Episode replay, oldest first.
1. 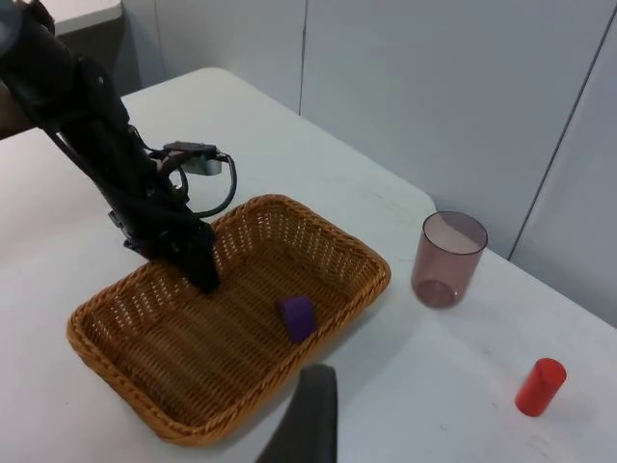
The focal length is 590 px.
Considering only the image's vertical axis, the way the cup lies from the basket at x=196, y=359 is up.
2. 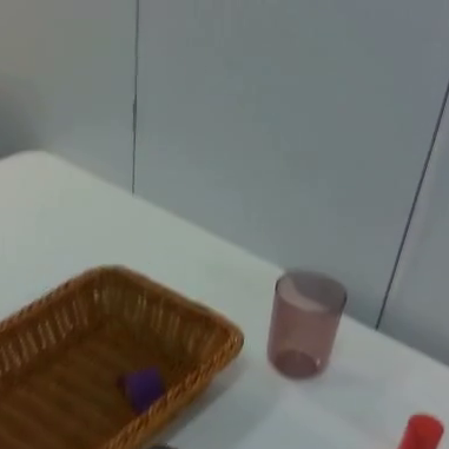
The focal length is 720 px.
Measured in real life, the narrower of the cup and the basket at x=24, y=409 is the cup.
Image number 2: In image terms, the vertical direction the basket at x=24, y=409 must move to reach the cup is up.
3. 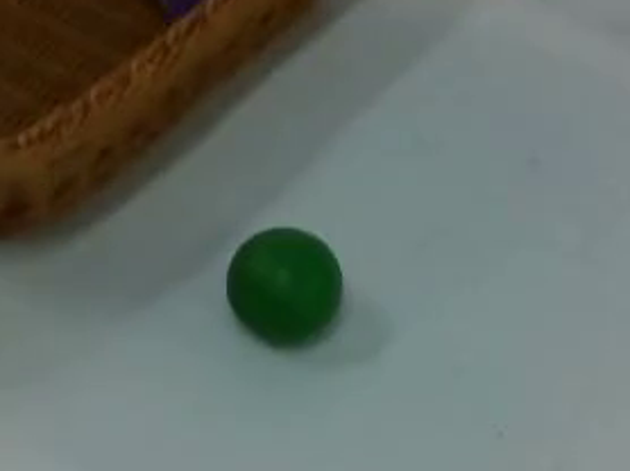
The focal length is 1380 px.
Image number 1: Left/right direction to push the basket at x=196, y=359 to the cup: right.
